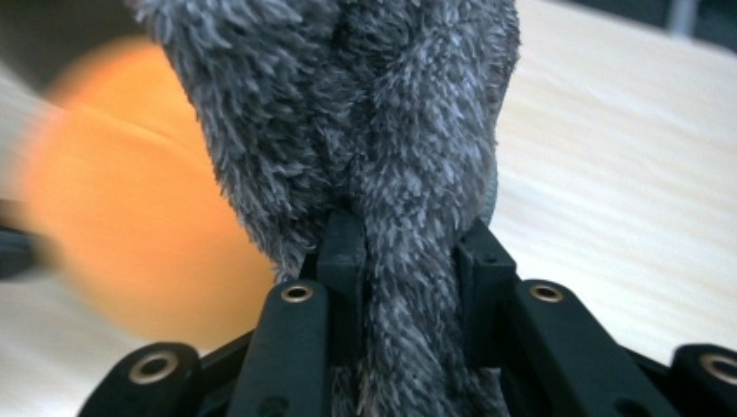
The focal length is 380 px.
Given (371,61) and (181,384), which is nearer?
(181,384)

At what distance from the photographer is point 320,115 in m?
0.08

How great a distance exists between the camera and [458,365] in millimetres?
76

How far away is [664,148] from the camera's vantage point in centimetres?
26.5

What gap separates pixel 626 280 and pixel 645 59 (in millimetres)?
210

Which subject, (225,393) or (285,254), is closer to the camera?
(225,393)

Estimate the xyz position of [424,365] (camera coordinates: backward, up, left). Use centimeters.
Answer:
(-7.3, -3.1, -1.1)

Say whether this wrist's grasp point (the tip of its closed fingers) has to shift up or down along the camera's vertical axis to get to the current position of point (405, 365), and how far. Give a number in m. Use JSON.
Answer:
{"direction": "down", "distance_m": 0.024}

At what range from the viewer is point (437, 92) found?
0.262ft

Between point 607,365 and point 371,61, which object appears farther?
point 371,61

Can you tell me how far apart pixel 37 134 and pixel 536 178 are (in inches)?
12.66

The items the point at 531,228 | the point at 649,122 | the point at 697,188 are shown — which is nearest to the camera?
the point at 531,228

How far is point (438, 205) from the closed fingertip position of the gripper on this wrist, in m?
0.04

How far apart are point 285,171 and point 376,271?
2.9 cm

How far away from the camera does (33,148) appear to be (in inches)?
9.19

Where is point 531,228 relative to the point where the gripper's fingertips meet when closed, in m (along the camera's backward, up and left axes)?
(-0.115, -0.006, -0.089)

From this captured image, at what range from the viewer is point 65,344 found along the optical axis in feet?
0.59

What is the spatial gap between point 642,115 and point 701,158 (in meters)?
0.05

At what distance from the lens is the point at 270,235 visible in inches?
3.48

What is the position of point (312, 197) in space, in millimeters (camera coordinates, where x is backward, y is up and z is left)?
(-87, 3, 13)

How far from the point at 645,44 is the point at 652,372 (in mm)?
366

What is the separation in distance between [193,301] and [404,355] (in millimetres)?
157

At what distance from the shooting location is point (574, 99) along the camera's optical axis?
0.931 ft

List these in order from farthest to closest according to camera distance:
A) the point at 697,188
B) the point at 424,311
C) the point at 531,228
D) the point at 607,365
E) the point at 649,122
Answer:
the point at 649,122
the point at 697,188
the point at 531,228
the point at 424,311
the point at 607,365

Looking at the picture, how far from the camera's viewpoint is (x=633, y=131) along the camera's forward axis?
271 mm

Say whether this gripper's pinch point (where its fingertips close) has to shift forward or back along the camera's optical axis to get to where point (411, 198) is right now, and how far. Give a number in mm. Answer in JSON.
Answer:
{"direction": "back", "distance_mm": 34}

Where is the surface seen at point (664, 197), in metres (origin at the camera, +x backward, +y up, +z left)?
(-0.244, 0.007, -0.194)
